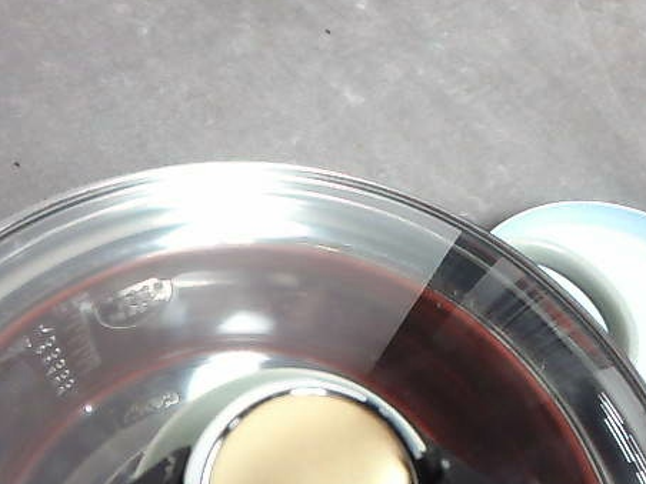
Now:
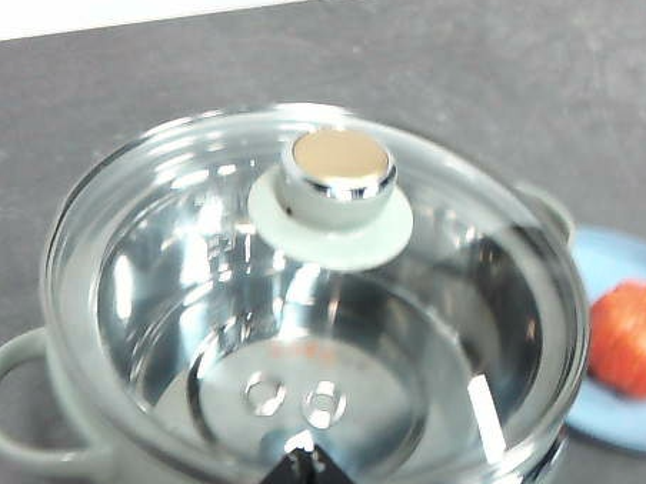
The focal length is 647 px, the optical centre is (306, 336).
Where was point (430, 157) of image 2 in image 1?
[412, 248]
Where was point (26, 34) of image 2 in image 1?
out of view
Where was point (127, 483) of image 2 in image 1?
out of view
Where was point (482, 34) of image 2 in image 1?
out of view
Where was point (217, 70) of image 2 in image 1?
out of view
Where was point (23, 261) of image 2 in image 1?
out of view
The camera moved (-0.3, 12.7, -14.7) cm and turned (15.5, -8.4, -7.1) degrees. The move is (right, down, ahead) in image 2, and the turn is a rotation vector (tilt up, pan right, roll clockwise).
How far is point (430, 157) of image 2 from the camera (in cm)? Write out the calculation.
In image 1: (412, 248)
Lens distortion: small
Without the rotation = (412, 248) rotated by (-15.5, 8.4, 7.1) degrees = (513, 444)
Disparity in y = 444 - 157 = 287 px
Pixels from centre = 444 - 336 = 108 px
Depth = (focal length × move down - pixels from centre × move ahead) / disparity = (647 × 12.7 - 108 × (-14.7)) / 287 = (8216.9 - (-1587.6)) / 287 = 9804.5 / 287 = 34.2 cm
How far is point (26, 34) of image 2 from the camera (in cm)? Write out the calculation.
In image 1: out of view, so can't triangulate
Estimated depth ≈ 68.5 cm
